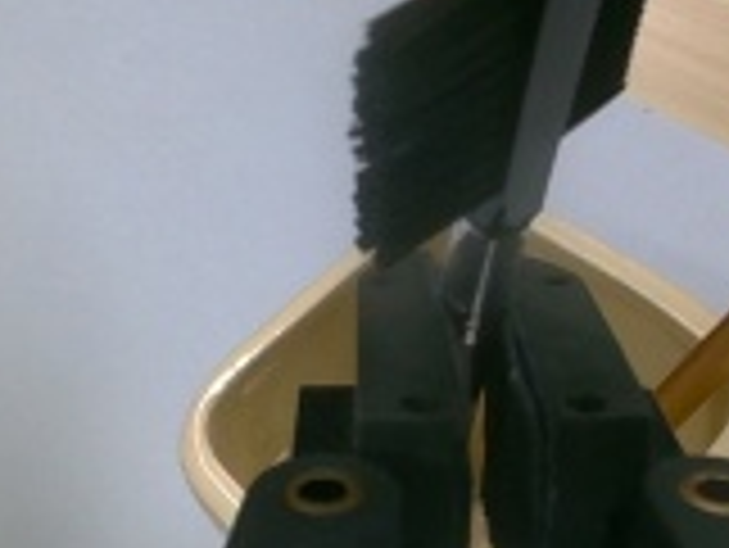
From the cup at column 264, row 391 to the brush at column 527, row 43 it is 11.8 cm.
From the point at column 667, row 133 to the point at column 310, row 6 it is 16.8 cm.
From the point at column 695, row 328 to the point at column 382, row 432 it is 10.7 cm.
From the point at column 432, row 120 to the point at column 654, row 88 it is 32.9 cm.
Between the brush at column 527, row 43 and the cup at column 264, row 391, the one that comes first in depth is the brush.
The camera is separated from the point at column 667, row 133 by 34.5 cm.
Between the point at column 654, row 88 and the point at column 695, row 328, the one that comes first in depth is the point at column 695, row 328.
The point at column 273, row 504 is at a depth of 6.9 cm.
